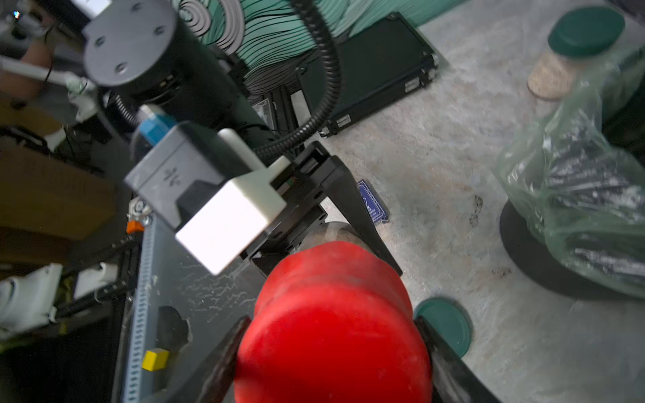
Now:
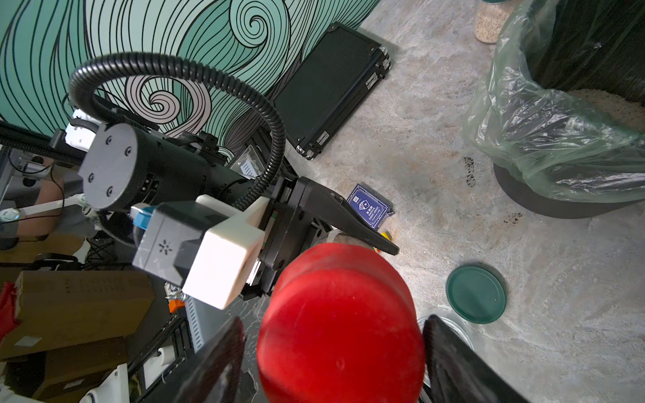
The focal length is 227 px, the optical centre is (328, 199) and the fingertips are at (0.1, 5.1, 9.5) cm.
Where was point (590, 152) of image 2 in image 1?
[631, 230]
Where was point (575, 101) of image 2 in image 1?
[643, 172]
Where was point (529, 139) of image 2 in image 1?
[574, 193]
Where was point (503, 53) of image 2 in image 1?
[579, 97]
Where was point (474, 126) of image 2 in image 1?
[510, 164]
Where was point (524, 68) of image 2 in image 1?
[598, 118]
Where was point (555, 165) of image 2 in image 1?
[584, 232]
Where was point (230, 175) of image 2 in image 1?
[250, 115]
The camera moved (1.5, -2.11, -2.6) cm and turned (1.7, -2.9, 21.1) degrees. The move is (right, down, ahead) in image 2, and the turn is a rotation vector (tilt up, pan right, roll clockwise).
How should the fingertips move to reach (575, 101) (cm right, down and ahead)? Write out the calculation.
In image 1: (643, 172)
Lens distortion: small
Without the rotation = (643, 172) rotated by (-1.7, 2.9, -21.1) degrees = (643, 56)
Disparity in x = 643 - 575 = 68 px
Pixels from centre = 643 - 328 = 315 px
Depth = (focal length × move right - pixels from centre × move ahead) / disparity = (227 × 1.5 - 315 × (-2.6)) / 68 = (340.5 - (-819)) / 68 = 1159.5 / 68 = 17.1 cm
Right of the camera ≈ 18.8 cm
Down from the camera ≈ -6.9 cm
Offset = (right, down, depth) - fingertips = (18.8, -6.9, 17.1) - (0.1, 5.1, 9.5) = (18.7, -12.0, 7.6) cm
If I closed now, would that point be between the fingertips? no
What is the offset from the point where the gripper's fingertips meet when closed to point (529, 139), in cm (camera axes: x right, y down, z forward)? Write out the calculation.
In image 1: (574, 193)
Lens distortion: small
Without the rotation = (574, 193) rotated by (-1.7, 2.9, -21.1) degrees = (580, 105)
Disparity in x = 580 - 529 = 51 px
Pixels from centre = 580 - 328 = 252 px
Depth = (focal length × move right - pixels from centre × move ahead) / disparity = (227 × 1.5 - 252 × (-2.6)) / 51 = (340.5 - (-655.2)) / 51 = 995.7 / 51 = 19.5 cm
Right of the camera ≈ 17.3 cm
Down from the camera ≈ -4.8 cm
Offset = (right, down, depth) - fingertips = (17.3, -4.8, 19.5) - (0.1, 5.1, 9.5) = (17.2, -9.9, 10.0) cm
If I closed now, would that point be between the fingertips? no
